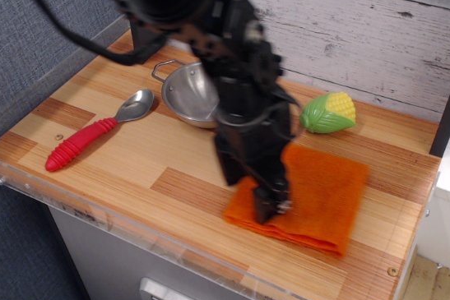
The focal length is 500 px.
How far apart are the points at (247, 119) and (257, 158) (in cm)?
4.5
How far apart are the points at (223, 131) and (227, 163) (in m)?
0.040
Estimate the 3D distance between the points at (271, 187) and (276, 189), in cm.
0.6
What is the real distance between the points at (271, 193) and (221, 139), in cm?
7.4
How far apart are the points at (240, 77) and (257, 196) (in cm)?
10.4
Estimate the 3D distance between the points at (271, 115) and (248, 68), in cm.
4.7
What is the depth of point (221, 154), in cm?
43.3
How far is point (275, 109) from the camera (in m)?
0.370
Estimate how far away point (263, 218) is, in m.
0.409
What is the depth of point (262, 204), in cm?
39.0
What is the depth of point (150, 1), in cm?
23.8
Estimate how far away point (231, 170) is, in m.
0.453
